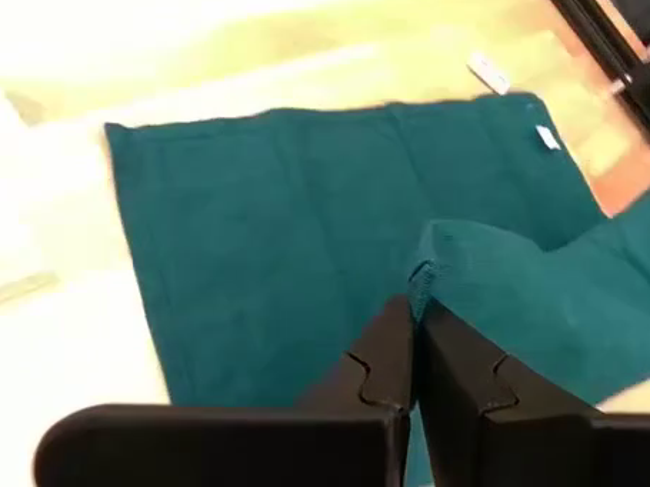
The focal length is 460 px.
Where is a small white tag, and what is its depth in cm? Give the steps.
Location: (480, 64)
Endpoints: (471, 55), (506, 91)
Span in the image = √((506 - 471)² + (91 - 55)²) = 50 px
Actual span ≈ 5.4 cm
Depth = focal length · actual span / span in the image = 460 · 5.4 / 50 = 49.7 cm
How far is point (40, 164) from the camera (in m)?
0.257
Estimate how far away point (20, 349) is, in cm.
22.2
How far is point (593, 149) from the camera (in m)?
0.547
